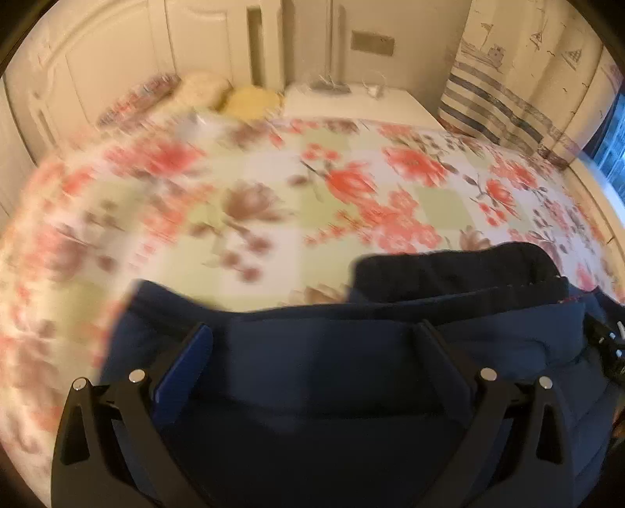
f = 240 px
What's the distance to the spot at (247, 384) from the camera position? No need to be exact. Write numbers in words.
Nine centimetres.
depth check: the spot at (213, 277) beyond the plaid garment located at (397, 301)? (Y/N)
Plaid garment not found.
is the spot at (235, 333) closer than 5 centimetres to the camera
(Y/N)
N.
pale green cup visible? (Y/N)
N.
I want to know how far the jacket located at (332, 371) is from the camera. No need to be exact. Write numbers in words.
Nine centimetres.
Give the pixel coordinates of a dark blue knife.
No dark blue knife in view.
